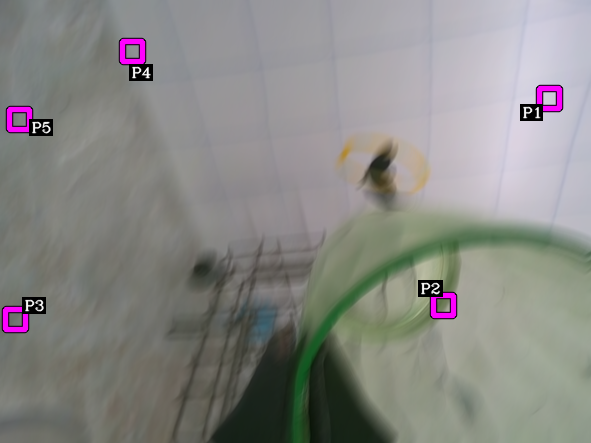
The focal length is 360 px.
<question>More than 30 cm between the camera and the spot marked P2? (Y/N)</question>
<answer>N</answer>
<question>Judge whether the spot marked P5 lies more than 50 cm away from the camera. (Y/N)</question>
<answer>N</answer>
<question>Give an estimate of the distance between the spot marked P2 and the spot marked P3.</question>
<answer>about 22.2 cm</answer>
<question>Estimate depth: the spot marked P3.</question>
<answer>about 19.7 cm</answer>
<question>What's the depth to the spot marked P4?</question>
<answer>about 36.2 cm</answer>
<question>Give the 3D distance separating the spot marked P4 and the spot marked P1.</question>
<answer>about 43.0 cm</answer>
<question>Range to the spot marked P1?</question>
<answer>about 37.0 cm</answer>
